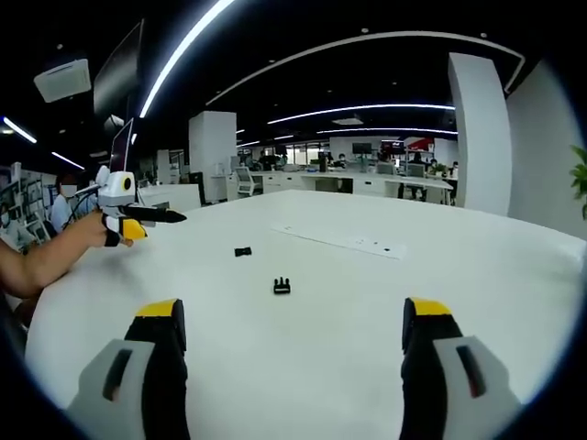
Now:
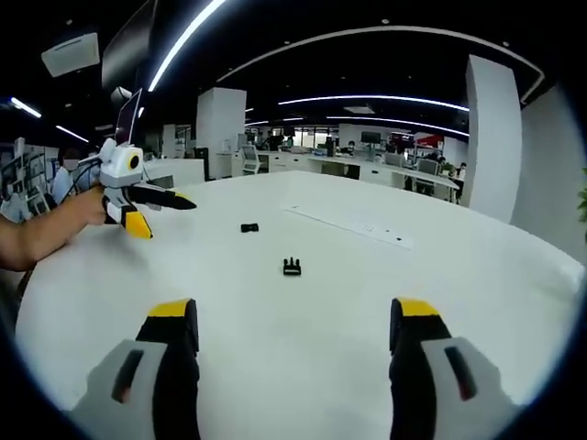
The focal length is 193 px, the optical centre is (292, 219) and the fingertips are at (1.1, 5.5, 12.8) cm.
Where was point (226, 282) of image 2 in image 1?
[220, 304]
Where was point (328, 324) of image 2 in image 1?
[318, 337]
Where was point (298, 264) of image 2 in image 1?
[287, 283]
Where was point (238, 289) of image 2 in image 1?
[232, 309]
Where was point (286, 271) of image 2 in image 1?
[276, 290]
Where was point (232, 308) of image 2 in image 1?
[226, 326]
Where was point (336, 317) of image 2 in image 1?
[325, 330]
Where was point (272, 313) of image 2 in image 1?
[264, 329]
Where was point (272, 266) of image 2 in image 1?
[264, 287]
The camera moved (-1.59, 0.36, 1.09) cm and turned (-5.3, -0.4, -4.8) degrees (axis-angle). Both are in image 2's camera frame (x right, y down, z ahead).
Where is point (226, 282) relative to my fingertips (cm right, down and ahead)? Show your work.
Match in image 1: (220, 304)
Lens distortion: too large to triangulate
Depth by eye ~ 19.2 cm
Right of the camera ~ -7.2 cm
Down from the camera ~ 6.8 cm
Offset = (right, down, depth) - fingertips = (-7.2, 6.8, 19.2) - (1.1, 5.5, 12.8) = (-8.3, 1.3, 6.4) cm
Between the fingers? no
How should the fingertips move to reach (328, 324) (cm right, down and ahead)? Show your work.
Match in image 1: (318, 337)
Lens distortion: too large to triangulate
Depth by eye ~ 14.5 cm
Right of the camera ~ 3.1 cm
Down from the camera ~ 9.0 cm
Offset = (right, down, depth) - fingertips = (3.1, 9.0, 14.5) - (1.1, 5.5, 12.8) = (2.0, 3.5, 1.7) cm
Between the fingers? no
